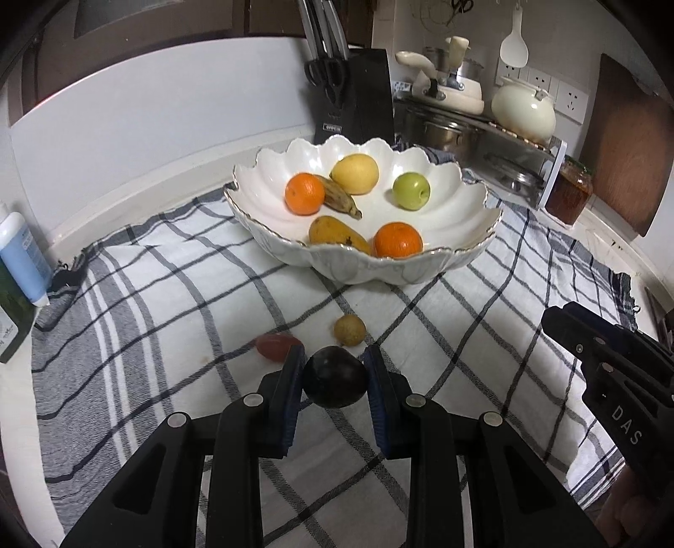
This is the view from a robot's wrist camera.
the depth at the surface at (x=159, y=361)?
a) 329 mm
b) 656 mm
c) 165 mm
c)
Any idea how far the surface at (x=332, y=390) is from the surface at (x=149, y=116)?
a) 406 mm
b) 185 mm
a)
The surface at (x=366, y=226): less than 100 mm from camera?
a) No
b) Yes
a)
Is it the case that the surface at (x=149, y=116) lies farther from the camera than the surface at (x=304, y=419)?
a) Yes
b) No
a)
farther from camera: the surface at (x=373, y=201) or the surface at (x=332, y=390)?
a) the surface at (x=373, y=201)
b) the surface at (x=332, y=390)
a)
